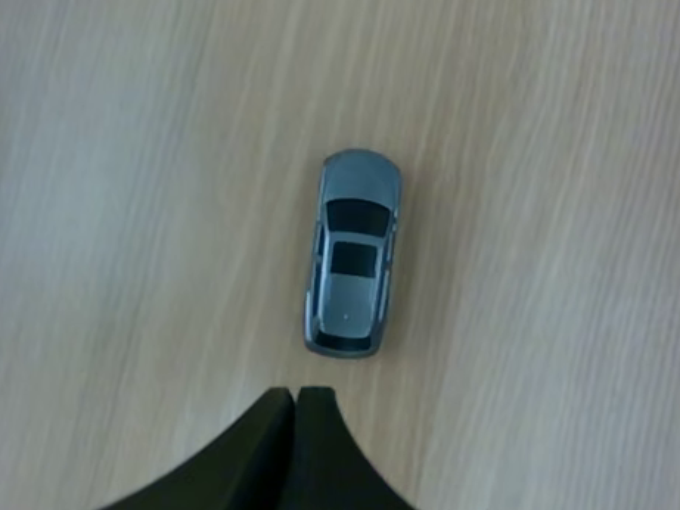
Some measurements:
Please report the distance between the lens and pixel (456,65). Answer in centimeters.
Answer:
About 19.7 centimeters.
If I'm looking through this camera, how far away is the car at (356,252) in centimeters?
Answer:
About 17.8 centimeters.
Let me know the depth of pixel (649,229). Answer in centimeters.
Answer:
About 19.4 centimeters.
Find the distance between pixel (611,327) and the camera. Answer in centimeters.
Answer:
About 19.3 centimeters.
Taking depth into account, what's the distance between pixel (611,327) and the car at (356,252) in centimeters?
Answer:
About 9.3 centimeters.
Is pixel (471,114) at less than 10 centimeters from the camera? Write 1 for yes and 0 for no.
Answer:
0
